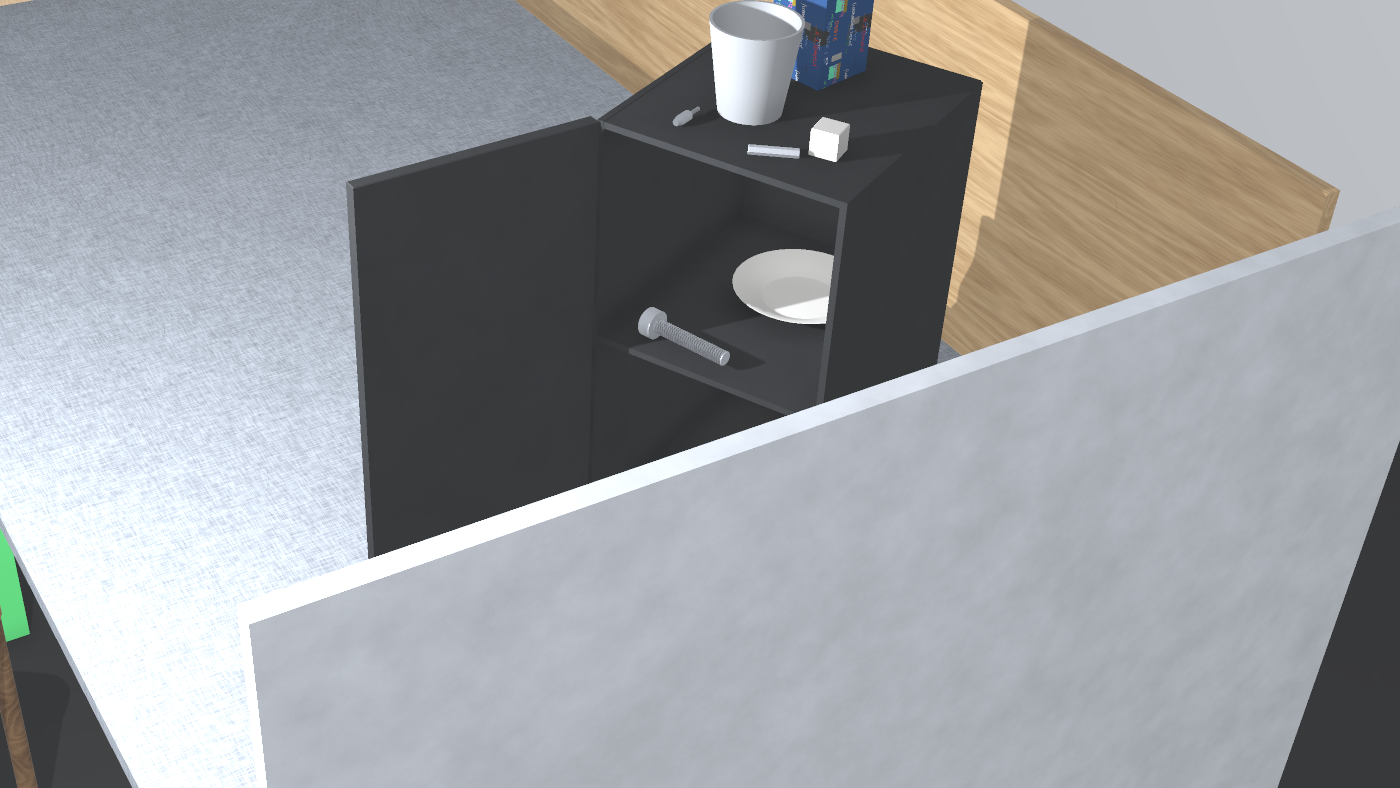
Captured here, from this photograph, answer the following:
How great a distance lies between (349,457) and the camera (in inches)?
83.10

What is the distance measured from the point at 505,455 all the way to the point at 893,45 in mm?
940

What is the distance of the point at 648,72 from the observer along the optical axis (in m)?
3.11

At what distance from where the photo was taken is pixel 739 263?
2.02 meters

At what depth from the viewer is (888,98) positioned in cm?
182.8

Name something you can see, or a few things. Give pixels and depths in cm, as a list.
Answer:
- bolt (660, 326): 187.9 cm

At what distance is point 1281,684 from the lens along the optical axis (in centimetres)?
195.5

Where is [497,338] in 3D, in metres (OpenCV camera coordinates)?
(-0.199, -0.055, 1.818)

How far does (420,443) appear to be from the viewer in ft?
6.00

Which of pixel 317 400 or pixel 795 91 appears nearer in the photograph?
pixel 795 91

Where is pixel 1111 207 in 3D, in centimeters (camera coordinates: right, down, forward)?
(50.0, -22.7, 224.6)

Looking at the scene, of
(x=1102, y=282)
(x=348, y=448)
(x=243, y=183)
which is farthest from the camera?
(x=243, y=183)

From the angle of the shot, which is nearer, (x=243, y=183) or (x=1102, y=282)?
(x=1102, y=282)

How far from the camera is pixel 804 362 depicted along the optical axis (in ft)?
6.16

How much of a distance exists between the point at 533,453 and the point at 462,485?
0.09m

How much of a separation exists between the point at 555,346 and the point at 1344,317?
75.5 cm

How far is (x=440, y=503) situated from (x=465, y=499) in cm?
3.0

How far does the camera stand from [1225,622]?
1.81 m
